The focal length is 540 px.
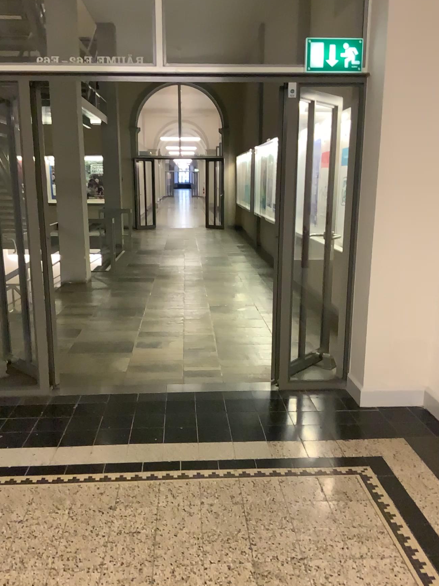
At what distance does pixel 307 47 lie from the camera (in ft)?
11.5

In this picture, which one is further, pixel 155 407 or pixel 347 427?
pixel 155 407

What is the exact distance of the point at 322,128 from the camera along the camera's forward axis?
4265 millimetres

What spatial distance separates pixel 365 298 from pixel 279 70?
1546 mm

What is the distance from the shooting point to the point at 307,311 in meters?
4.35

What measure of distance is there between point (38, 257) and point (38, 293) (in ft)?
0.88

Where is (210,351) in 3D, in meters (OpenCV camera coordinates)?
(-0.08, 0.51, 4.68)

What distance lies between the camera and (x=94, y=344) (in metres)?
4.81

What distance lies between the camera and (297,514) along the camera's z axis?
96.7 inches

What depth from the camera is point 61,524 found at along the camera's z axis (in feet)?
7.74

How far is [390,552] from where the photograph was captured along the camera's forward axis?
2.21 metres

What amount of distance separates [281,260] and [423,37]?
1665 millimetres

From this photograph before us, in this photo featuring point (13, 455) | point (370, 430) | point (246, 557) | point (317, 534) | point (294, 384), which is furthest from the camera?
point (294, 384)

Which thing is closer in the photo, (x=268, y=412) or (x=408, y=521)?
(x=408, y=521)

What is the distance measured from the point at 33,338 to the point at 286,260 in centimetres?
193

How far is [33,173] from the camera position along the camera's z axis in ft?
11.4

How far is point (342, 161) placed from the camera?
426 centimetres

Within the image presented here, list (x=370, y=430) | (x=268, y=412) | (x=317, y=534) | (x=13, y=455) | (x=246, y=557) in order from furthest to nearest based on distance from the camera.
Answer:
1. (x=268, y=412)
2. (x=370, y=430)
3. (x=13, y=455)
4. (x=317, y=534)
5. (x=246, y=557)

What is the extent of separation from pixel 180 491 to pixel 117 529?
15.5 inches

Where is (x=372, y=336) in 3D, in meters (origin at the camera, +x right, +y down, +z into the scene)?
(1.01, 0.29, 3.56)

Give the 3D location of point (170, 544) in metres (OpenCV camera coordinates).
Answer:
(-0.20, 1.05, 2.24)

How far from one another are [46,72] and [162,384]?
7.43ft
